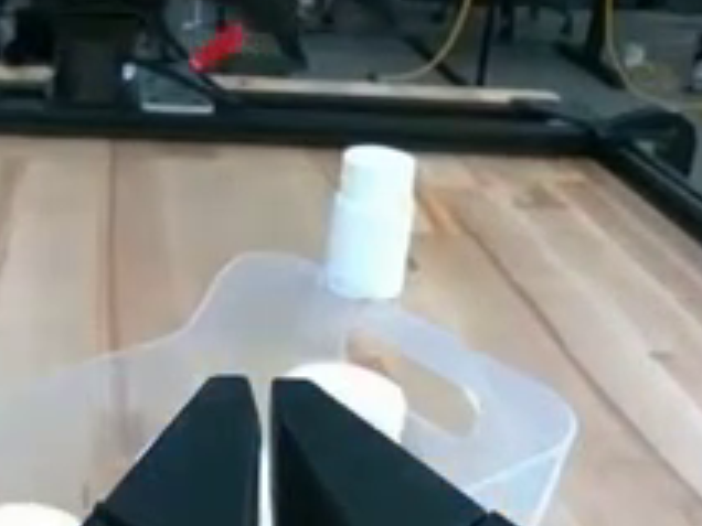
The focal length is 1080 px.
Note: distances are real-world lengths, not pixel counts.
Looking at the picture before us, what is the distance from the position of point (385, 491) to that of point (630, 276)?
568 mm

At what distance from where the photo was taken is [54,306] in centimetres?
50.2

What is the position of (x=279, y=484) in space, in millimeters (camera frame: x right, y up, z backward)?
(-6, -19, -93)

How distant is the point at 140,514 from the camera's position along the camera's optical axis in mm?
73

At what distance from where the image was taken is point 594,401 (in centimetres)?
49.0

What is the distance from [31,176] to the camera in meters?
0.655

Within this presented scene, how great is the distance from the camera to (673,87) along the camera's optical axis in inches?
179.56

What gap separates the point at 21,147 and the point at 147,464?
662 mm

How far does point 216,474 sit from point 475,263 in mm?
545

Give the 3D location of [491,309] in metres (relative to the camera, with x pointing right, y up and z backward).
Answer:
(0.068, -0.023, -0.567)

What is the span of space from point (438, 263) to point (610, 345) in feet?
0.362

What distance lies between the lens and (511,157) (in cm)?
80.7

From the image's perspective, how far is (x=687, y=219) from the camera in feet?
2.329

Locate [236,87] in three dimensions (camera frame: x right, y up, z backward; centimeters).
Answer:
(-8.8, 13.1, -80.4)

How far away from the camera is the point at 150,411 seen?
0.429 metres

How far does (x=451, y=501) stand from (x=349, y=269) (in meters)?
0.471

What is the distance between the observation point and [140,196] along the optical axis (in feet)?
2.126
